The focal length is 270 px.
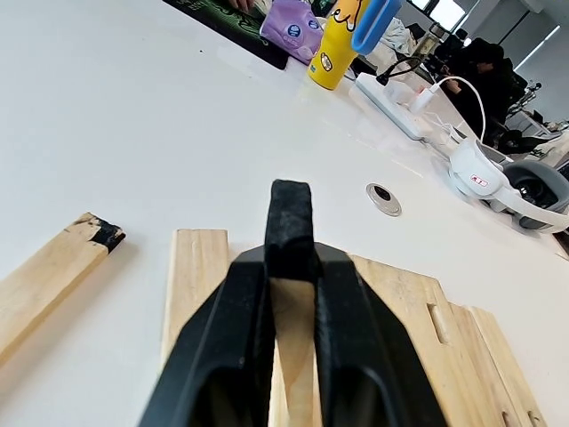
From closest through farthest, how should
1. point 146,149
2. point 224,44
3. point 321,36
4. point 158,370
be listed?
point 158,370
point 146,149
point 224,44
point 321,36

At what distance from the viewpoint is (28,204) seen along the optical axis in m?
0.162

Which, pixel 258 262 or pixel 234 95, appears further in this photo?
pixel 234 95

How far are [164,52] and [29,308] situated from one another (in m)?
0.337

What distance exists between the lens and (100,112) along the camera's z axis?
0.230 meters

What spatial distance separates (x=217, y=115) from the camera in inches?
12.20

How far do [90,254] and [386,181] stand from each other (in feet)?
1.240

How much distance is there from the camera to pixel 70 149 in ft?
0.644

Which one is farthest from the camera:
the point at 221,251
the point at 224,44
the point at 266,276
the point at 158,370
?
the point at 224,44

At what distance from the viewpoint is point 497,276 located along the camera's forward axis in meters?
0.392

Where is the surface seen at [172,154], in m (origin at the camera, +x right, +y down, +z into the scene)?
(-0.105, -0.070, 0.240)

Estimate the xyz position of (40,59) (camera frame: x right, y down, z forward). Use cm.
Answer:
(-22.2, -15.4, 23.4)

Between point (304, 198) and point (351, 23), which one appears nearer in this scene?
point (304, 198)

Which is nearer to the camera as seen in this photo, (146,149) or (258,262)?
(258,262)

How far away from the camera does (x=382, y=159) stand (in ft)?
1.509

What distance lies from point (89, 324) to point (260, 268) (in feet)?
0.399

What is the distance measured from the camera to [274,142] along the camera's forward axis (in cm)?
33.1

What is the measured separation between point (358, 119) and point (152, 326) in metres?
0.511

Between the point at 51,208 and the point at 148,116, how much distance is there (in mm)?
132

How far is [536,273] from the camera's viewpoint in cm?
46.1

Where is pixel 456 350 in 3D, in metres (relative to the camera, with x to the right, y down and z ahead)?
(0.136, 0.097, 0.221)

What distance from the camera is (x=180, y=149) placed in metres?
0.248

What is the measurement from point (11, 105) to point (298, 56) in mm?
519
